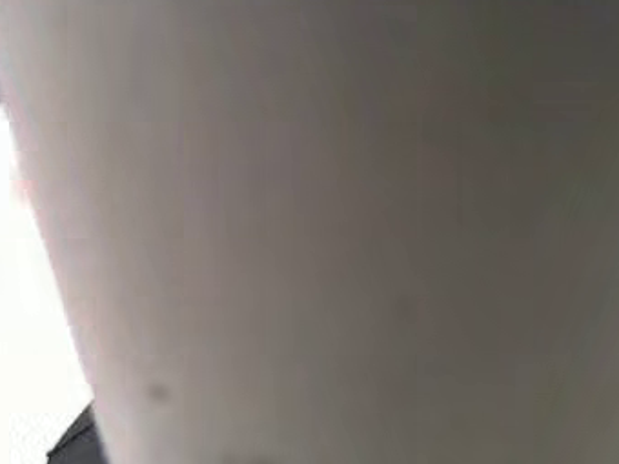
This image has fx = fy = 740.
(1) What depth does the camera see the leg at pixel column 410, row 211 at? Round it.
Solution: Approx. 4 cm
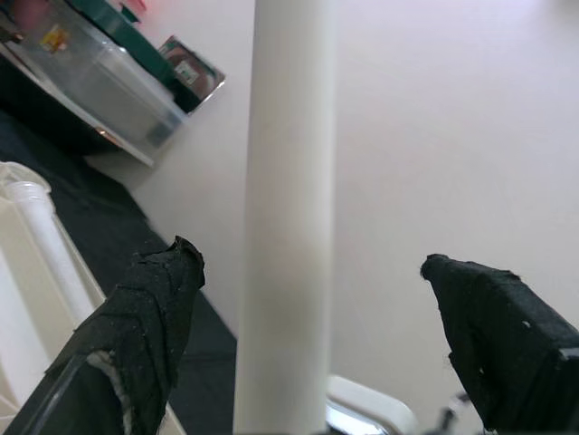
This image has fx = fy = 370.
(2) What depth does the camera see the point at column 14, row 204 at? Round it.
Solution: Approx. 38 cm
